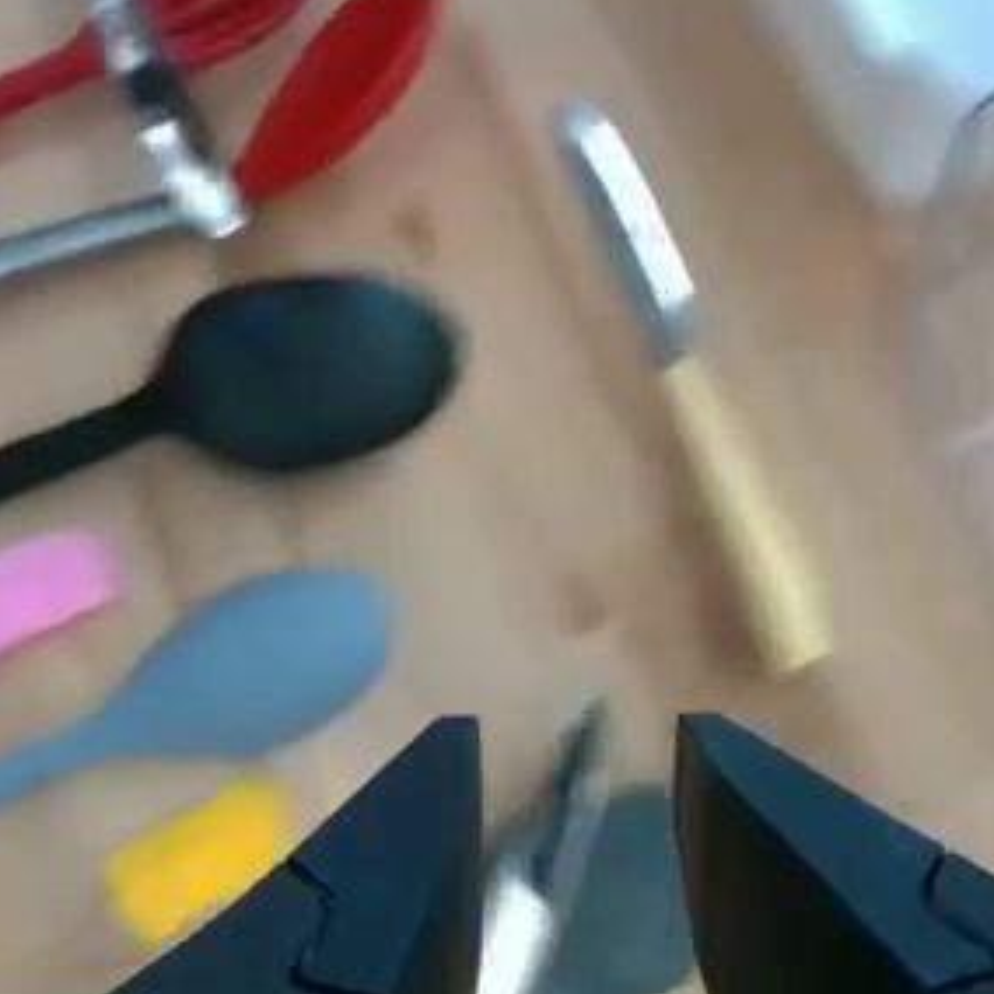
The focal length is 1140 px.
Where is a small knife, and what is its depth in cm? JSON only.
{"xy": [764, 551], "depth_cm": 36.8}
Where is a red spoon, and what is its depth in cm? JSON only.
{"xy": [362, 61], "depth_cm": 36.7}
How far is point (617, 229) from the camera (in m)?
0.398
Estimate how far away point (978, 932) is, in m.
0.065
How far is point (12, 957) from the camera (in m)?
0.362
